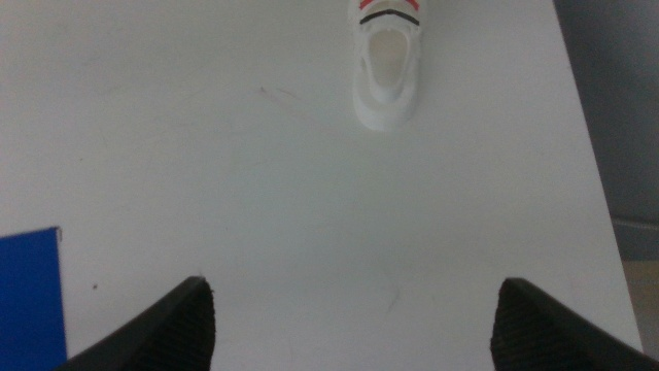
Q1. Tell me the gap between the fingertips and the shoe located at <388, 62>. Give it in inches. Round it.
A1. Approximately 11 inches.

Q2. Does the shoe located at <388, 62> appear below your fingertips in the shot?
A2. No.

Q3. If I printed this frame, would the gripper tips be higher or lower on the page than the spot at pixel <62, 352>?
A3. Higher.

